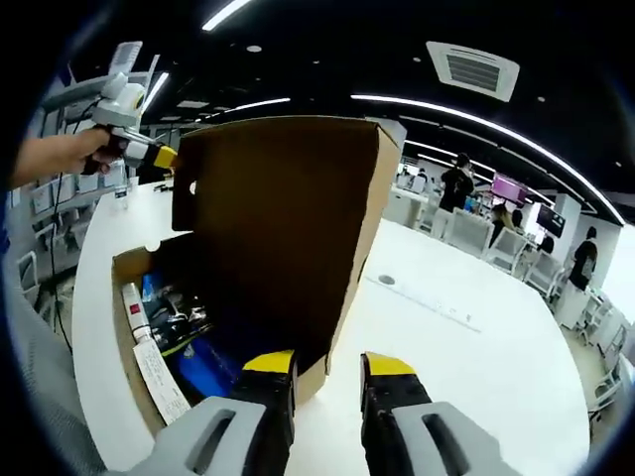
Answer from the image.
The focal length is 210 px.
### Depth estimate for point column 481, row 176, please. A rough figure will do. Write numbers in words.
Four hundred fifty-nine centimetres.

### How far is point column 179, row 124 from me, looking through this camera? A rough figure will do. Write numbers in words.
Four hundred four centimetres.

### Depth reading at point column 326, row 432? A rough figure will do. Write numbers in words.
Fifteen centimetres.

### Does point column 475, row 391 or point column 438, row 121 sit farther from the camera?
Point column 438, row 121.

### Okay, how far behind point column 198, row 144 does point column 395, row 131 sit? A rough figure will do. Write numbers in words.
Four hundred fifty-six centimetres.

### Point column 481, row 176 is how far from point column 179, row 124? A rough figure will do. Write numbers in words.
Eight hundred ninety-two centimetres.

### In three-dimensional space, how far apart are point column 475, row 391 and point column 395, row 131? A rough figure will do. Write numbers in words.
Six hundred four centimetres.

